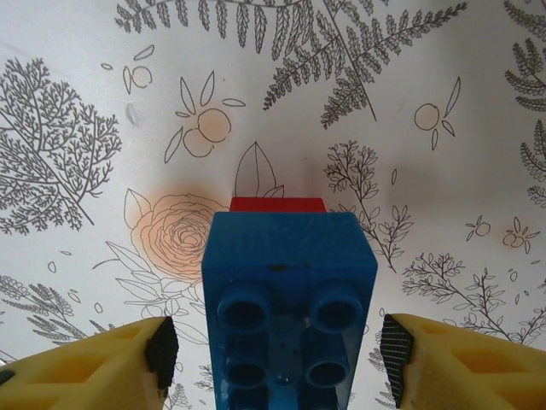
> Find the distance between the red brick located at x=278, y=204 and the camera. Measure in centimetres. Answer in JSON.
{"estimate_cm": 11.4}
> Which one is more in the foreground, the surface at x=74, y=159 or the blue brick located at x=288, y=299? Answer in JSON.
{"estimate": "blue brick located at x=288, y=299"}
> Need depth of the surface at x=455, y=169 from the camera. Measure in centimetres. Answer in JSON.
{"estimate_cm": 11.3}
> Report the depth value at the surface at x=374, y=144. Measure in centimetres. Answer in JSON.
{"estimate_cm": 10.8}
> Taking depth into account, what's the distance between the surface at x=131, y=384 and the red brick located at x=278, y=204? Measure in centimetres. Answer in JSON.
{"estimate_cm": 6.6}
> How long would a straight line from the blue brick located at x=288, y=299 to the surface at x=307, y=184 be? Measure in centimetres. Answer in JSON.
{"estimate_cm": 4.9}
